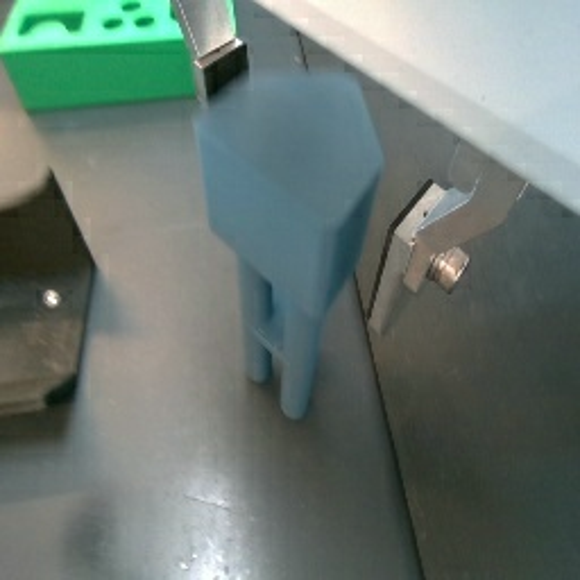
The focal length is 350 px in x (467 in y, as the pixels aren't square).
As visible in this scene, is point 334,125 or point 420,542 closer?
point 334,125

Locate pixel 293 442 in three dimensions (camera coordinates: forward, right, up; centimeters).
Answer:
(22.8, 0.7, -7.4)

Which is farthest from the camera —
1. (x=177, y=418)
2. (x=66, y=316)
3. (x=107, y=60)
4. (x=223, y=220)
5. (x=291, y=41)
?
(x=291, y=41)

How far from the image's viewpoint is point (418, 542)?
0.196m

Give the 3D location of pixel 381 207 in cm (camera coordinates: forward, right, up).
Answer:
(27.8, 7.7, 4.9)

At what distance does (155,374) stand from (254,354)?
0.248ft

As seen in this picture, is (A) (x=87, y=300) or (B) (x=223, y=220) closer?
(B) (x=223, y=220)

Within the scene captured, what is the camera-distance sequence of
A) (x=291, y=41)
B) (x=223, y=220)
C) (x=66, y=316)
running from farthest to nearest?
(x=291, y=41) > (x=66, y=316) > (x=223, y=220)

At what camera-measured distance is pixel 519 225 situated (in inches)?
7.77

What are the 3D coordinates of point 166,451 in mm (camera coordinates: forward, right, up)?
(223, -74, -77)

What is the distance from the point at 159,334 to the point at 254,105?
0.551 ft

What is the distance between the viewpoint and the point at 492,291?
0.655 ft

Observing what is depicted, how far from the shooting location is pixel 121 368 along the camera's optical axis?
246 mm

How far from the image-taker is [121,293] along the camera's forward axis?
274mm

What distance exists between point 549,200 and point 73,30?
0.458m

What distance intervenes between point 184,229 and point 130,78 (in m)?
0.162

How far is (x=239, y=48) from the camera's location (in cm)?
14.0

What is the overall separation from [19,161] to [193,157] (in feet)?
0.547

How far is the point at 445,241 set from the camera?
99mm

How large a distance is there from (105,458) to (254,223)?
16.6 cm

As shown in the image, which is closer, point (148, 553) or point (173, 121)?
point (148, 553)

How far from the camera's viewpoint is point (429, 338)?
0.726 feet

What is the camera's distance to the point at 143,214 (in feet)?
1.023
